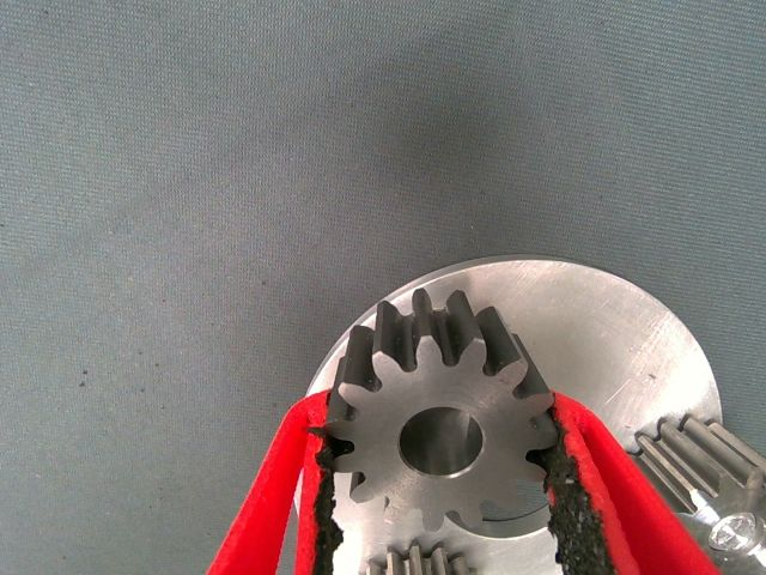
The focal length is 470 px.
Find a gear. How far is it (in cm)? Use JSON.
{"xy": [439, 401], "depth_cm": 8.1}
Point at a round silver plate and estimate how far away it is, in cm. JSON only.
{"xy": [605, 344], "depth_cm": 13.9}
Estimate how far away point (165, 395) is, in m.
0.144
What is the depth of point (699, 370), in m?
0.144
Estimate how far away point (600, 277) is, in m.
0.133
